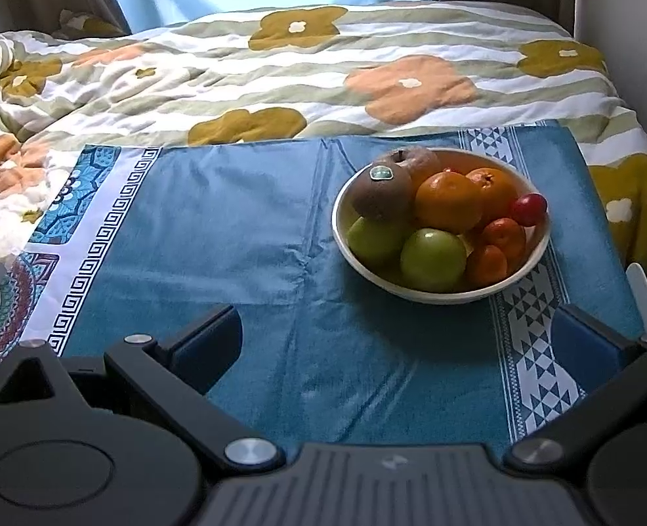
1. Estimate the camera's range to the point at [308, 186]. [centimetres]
The distance from the camera to the point at [308, 186] is 54.0 cm.
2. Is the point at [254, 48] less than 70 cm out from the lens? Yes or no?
No
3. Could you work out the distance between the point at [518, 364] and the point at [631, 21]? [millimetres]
The segment joining the point at [518, 364] and the point at [631, 21] has a length of 1166 mm.
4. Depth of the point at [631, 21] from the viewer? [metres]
Along the camera's viewing axis, the point at [631, 21] is 1.002 m out.
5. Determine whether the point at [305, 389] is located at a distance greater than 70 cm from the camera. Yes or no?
No
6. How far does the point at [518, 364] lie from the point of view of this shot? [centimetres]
The estimated depth of the point at [518, 364] from the camera is 36.3 cm.
